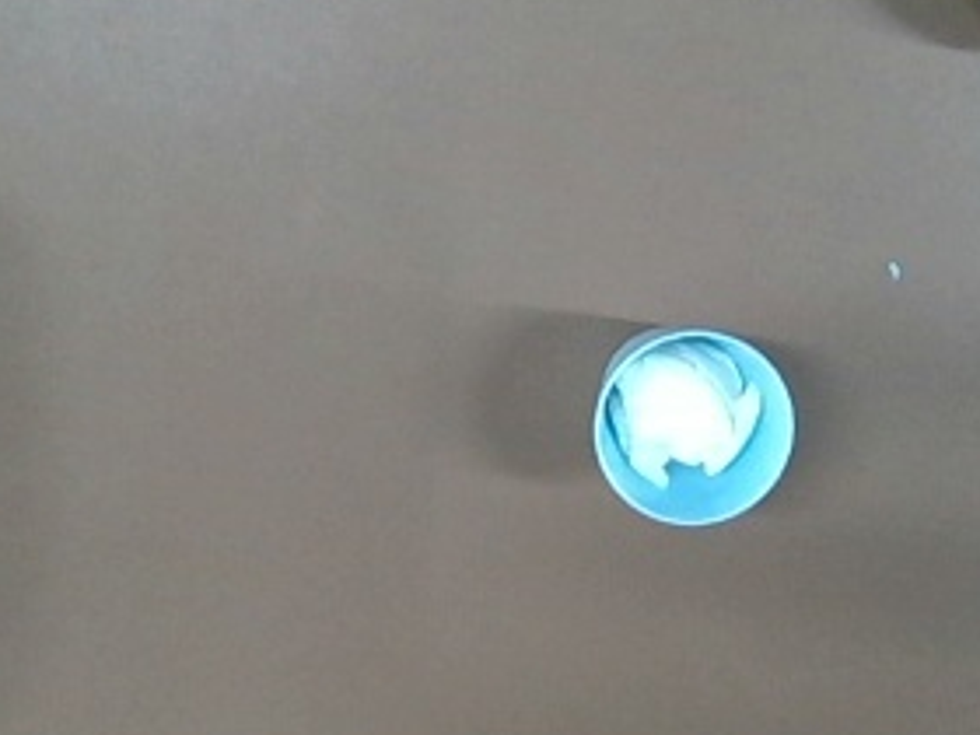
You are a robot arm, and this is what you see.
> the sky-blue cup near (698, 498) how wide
8 centimeters
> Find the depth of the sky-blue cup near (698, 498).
58 centimeters
